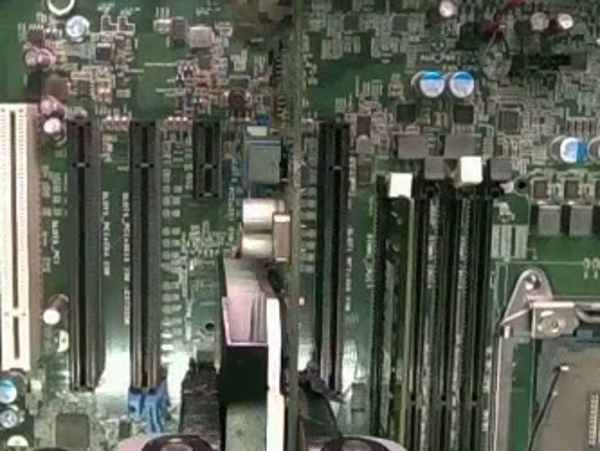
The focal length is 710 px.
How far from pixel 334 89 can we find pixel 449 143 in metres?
0.041

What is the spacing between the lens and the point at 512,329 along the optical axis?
0.802 feet

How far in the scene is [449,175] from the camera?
0.230 meters

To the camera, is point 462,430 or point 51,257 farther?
point 462,430

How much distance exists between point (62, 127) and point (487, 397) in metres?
0.168

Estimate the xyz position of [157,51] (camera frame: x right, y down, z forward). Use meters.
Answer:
(-0.047, -0.057, 0.226)

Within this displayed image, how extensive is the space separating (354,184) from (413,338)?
0.056m

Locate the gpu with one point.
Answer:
(249, 327)

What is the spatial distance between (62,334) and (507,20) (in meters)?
0.179

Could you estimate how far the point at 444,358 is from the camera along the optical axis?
0.815 ft

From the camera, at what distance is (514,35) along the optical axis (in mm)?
233

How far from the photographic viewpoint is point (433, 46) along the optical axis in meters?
0.232

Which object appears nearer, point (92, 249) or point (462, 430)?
point (92, 249)

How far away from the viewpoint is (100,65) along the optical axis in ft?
0.737

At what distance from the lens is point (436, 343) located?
248mm

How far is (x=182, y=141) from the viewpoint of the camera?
231 mm

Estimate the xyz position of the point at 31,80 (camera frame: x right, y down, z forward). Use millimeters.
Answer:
(-88, -48, 223)
